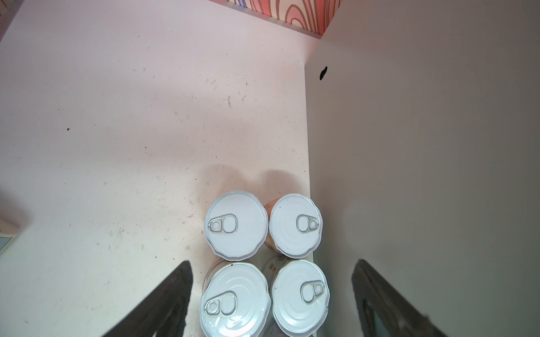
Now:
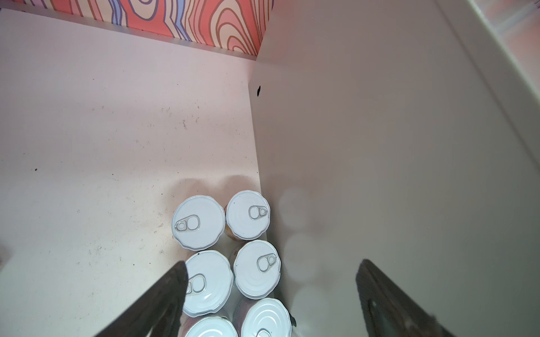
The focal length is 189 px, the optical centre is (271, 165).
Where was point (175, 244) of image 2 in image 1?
[204, 242]
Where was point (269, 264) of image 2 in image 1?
[315, 294]
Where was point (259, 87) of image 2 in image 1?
[324, 69]
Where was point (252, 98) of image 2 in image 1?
[310, 81]
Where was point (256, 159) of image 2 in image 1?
[305, 155]
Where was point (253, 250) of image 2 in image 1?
[297, 273]
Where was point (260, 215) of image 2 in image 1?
[309, 228]
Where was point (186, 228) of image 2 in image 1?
[221, 230]
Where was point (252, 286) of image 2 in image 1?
[292, 319]
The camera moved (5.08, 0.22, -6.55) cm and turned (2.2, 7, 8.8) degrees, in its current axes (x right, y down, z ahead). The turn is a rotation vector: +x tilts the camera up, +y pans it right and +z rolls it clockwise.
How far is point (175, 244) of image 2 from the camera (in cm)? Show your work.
Same point in image 1: (204, 242)
Lens distortion: small
Without the rotation = (204, 242) rotated by (-2.2, -7, -8.8) degrees = (190, 267)
Parallax in y = 267 - 244 = 23 px
Pixels from centre = 267 - 165 = 102 px
Depth = (focal length * move down - pixels from centre * move ahead) / parallax = (189 * 0.22 - 102 * (-6.55)) / 23 = (41.58 - (-668.1)) / 23 = 709.68 / 23 = 30.9 cm
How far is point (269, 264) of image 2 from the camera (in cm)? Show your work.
Same point in image 1: (315, 294)
Lens distortion: small, but non-square pixels can throw off triangulation
Depth ≈ 29.2 cm
